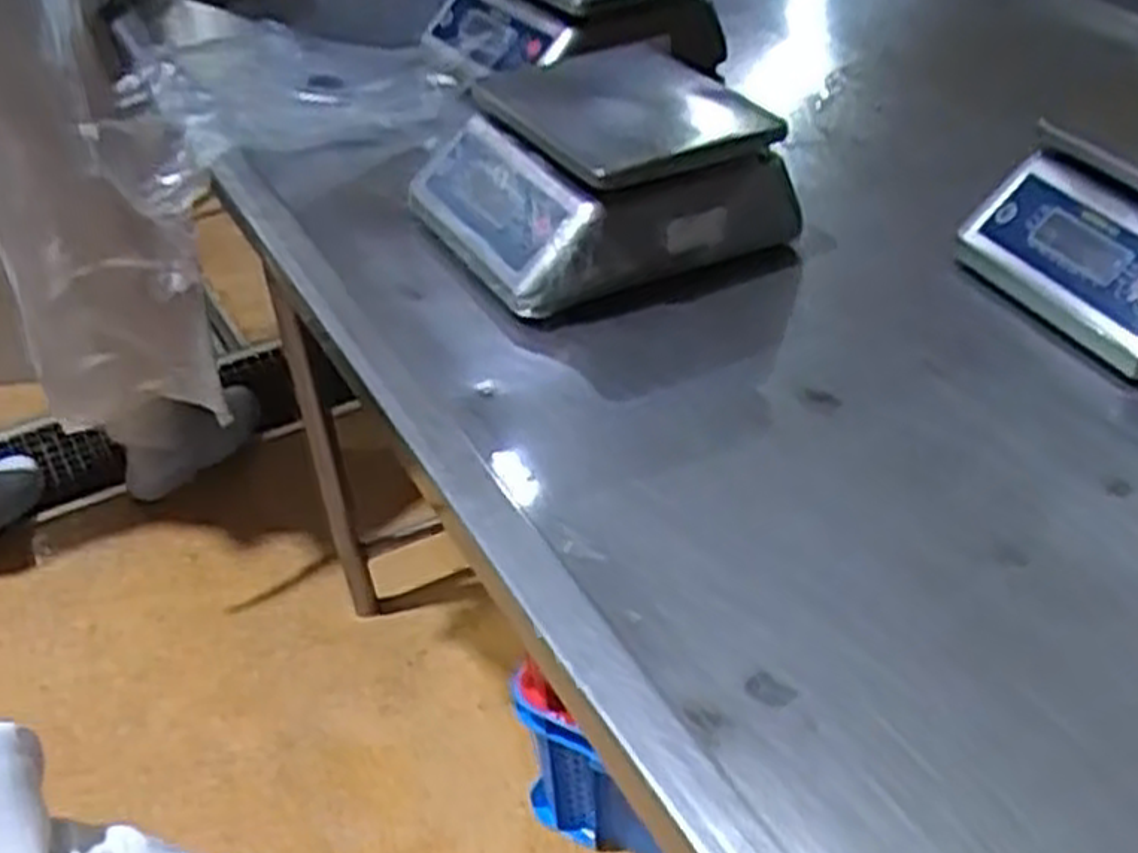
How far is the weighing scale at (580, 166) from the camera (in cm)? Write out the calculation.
Opposite edges: (428, 229), (784, 121)
Actual size ≈ 33.2 cm
Size in the image = √((784 - 428)² + (229 - 121)²) = 372 px
Focal length ≈ 1110 px
Distance from the camera = focal length × actual size / size in the image = 1110 × 33.2 / 372 = 99.1 cm
